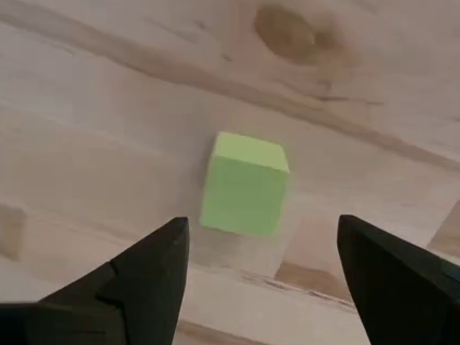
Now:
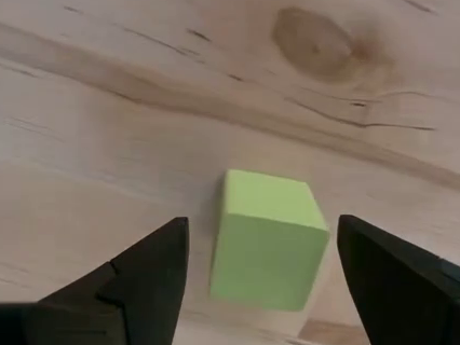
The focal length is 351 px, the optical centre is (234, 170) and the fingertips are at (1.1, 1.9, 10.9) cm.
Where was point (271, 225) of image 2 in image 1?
[247, 167]
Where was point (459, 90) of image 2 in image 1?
[401, 73]
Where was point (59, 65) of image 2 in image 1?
[95, 45]
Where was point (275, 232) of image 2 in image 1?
[250, 172]
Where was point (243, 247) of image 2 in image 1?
[225, 183]
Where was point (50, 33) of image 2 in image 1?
[89, 21]
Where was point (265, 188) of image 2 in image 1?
[246, 145]
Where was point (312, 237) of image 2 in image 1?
[279, 178]
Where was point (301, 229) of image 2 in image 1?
[271, 171]
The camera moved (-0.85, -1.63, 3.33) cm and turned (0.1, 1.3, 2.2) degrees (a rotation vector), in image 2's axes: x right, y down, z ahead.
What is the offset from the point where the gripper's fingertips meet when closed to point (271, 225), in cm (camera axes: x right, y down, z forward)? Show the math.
Match in image 1: (247, 167)
Lens distortion: small
With the camera's turn undone = (247, 167) rotated by (-0.1, -1.3, -2.2) degrees = (239, 167)
Parallax in y = 167 - 225 = -58 px
Pixels from centre = 167 - 170 = -3 px
Depth = (focal length * move down - pixels from centre * move ahead) / parallax = (351 * (-1.63) - (-3) * 3.33) / (-58) = (-572.13 - (-9.99)) / (-58) = -562.14 / (-58) = 9.7 cm
Right of the camera = (x - centre x) * depth / focal length = (271 - 234) * 9.7 / 351 = 1.0 cm
Down from the camera = (y - centre y) * depth / focal length = (225 - 170) * 9.7 / 351 = 1.5 cm
Offset = (right, down, depth) - fingertips = (1.0, 1.5, 9.7) - (1.1, 1.9, 10.9) = (-0.1, -0.4, -1.2) cm
Between the fingers? yes
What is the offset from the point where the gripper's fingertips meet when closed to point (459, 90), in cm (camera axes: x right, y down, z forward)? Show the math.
Match in image 1: (401, 73)
Lens distortion: small
With the camera's turn undone = (401, 73) rotated by (-0.1, -1.3, -2.2) degrees = (387, 69)
Parallax in x = 387 - 459 = -72 px
Pixels from centre = 387 - 234 = 153 px
Depth = (focal length * move right - pixels from centre * move ahead) / parallax = (351 * (-0.85) - 153 * 3.33) / (-72) = (-298.35 - 509.49) / (-72) = -807.84 / (-72) = 11.2 cm
Right of the camera = (x - centre x) * depth / focal length = (459 - 234) * 11.2 / 351 = 7.2 cm
Down from the camera = (y - centre y) * depth / focal length = (90 - 170) * 11.2 / 351 = -2.6 cm
Offset = (right, down, depth) - fingertips = (7.2, -2.6, 11.2) - (1.1, 1.9, 10.9) = (6.1, -4.5, 0.3) cm
Between the fingers? no
